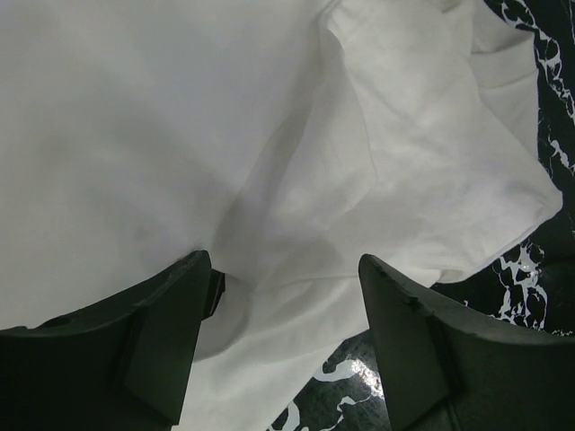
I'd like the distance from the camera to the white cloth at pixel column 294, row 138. About 7.0 inches from the camera.
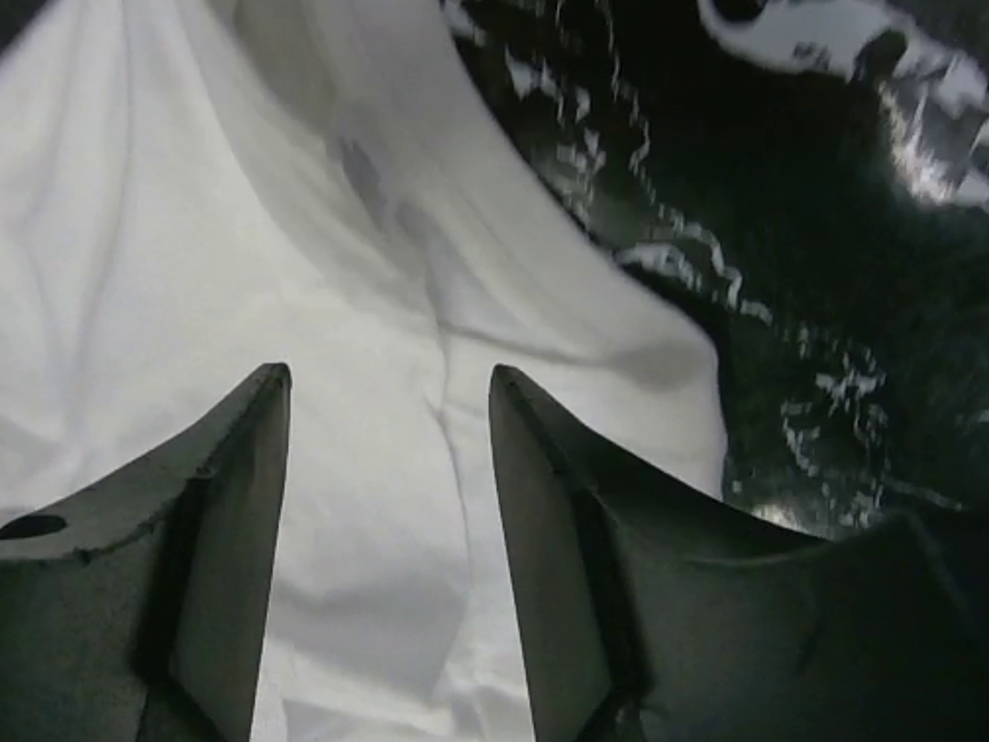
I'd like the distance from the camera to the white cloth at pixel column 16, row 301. About 10.5 inches from the camera.
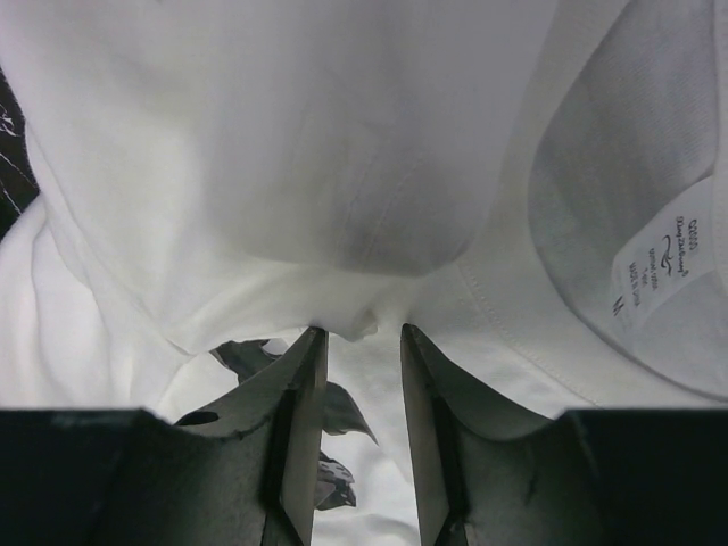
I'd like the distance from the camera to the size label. About 3.9 inches from the camera.
